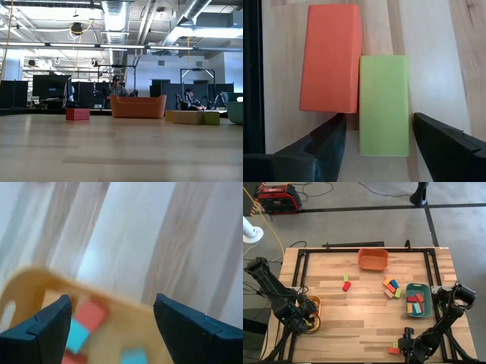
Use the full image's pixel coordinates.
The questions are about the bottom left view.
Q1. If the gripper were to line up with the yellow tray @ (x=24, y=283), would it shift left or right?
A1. left

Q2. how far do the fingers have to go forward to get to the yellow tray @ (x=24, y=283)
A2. 6.9 cm

